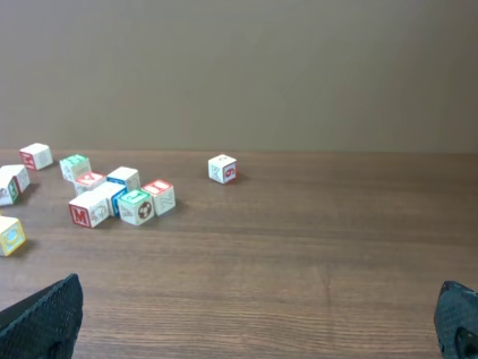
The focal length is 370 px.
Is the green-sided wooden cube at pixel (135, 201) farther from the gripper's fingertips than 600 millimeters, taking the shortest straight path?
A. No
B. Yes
A
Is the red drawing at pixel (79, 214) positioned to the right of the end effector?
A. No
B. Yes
A
